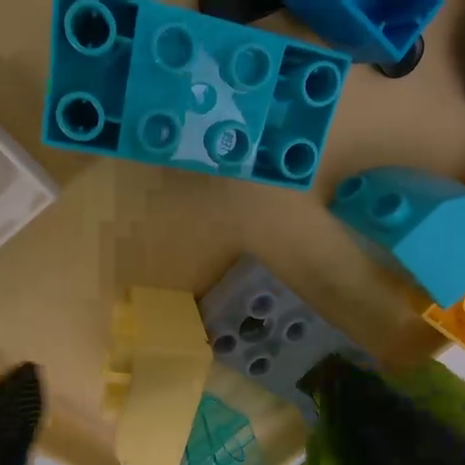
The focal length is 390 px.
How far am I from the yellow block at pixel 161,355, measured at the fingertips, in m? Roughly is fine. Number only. 0.01
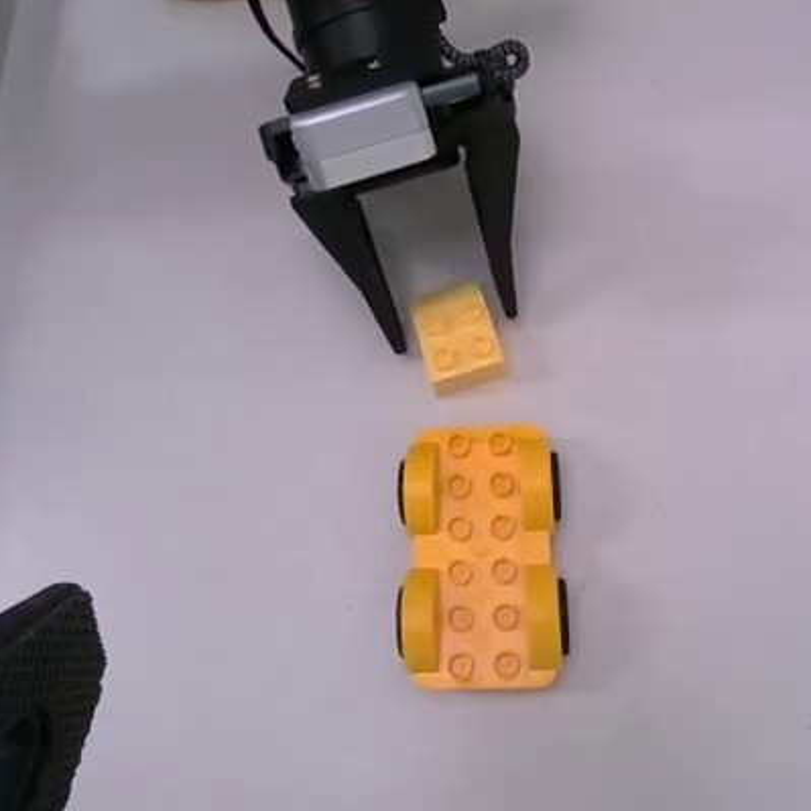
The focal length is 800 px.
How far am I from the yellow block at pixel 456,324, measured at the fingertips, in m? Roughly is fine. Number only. 0.24
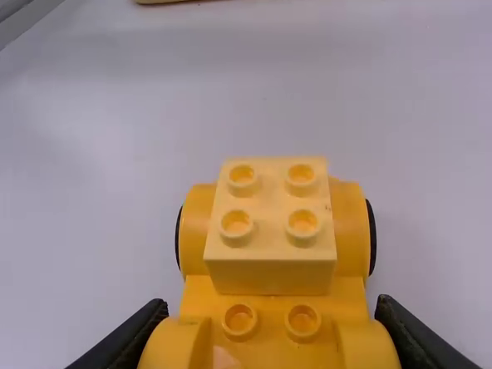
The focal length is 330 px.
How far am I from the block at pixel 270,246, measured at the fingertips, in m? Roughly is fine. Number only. 0.03
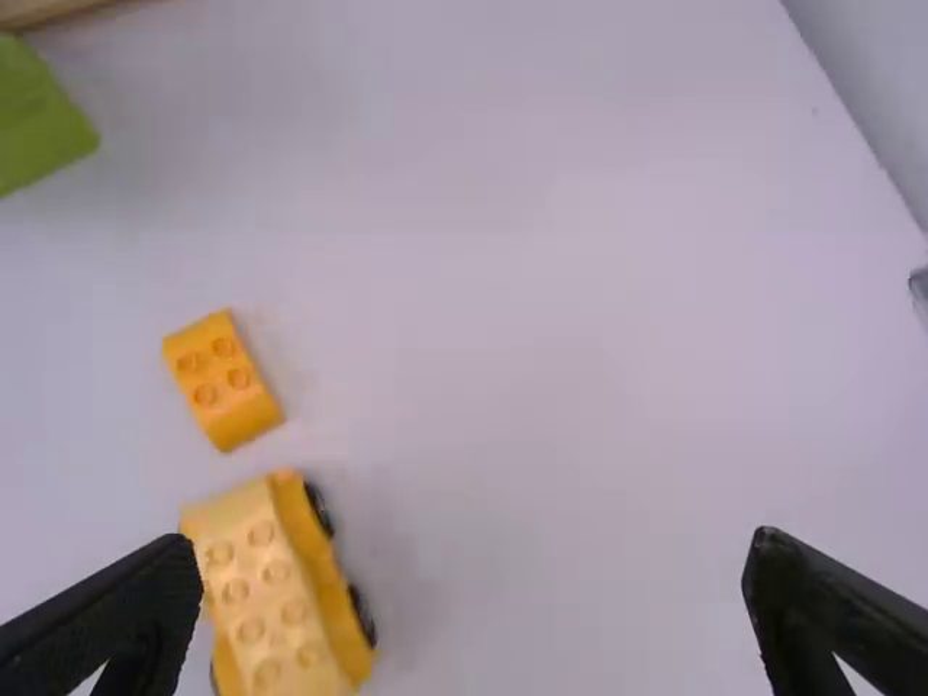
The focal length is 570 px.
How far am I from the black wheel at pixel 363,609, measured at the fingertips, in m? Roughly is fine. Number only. 0.15
